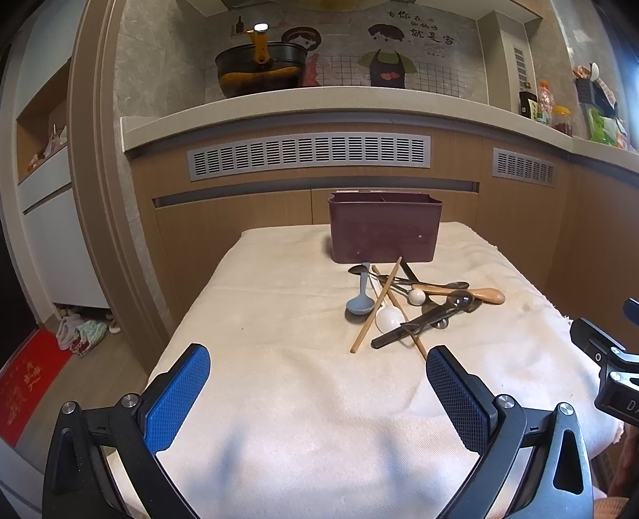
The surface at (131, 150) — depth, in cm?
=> 51.0
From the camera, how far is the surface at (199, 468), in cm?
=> 12.8
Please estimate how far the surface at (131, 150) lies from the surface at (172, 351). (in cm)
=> 59.5
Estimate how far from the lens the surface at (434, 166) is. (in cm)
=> 54.6
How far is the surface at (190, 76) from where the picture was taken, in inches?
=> 30.2
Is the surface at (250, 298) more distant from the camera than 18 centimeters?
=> yes
